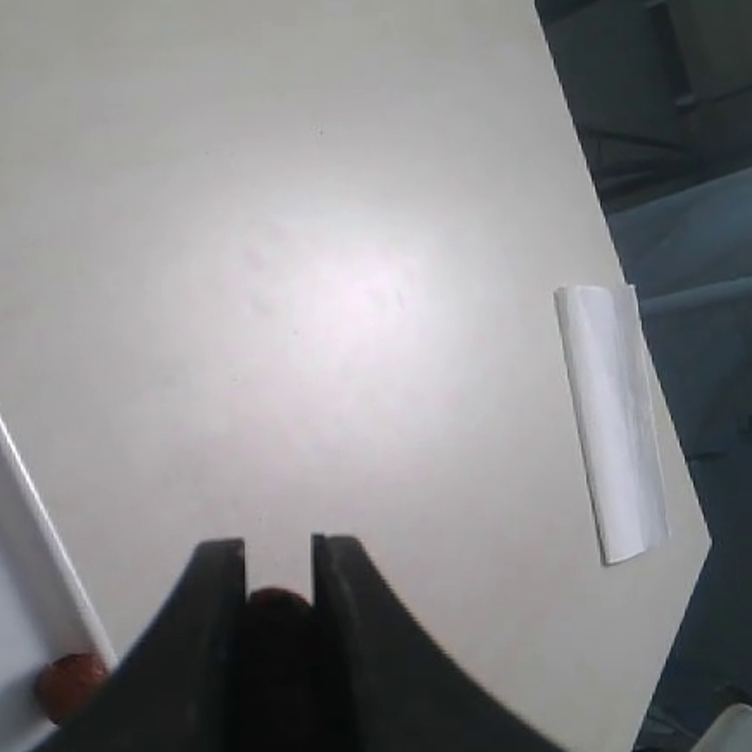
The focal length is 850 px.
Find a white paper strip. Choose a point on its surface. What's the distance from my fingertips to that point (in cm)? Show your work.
Where the fingertips would meet: pixel (278, 601), depth ~ 12.0 cm
White paper strip: pixel (614, 423), depth ~ 75.8 cm
Ahead = object depth - fingertip depth = 75.8 - 12.0 = 63.8 cm
Right of the fingertips ~ 30.8 cm
Down from the fingertips ~ 1.1 cm
Distance = sqrt(ahead**2 + right**2 + down**2) = sqrt(63.8**2 + 30.8**2 + 1.1**2) = 70.9 cm
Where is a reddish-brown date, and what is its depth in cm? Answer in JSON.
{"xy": [278, 614], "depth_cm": 11.3}
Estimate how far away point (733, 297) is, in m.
1.878
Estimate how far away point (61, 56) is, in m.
0.383
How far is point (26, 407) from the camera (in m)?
0.337
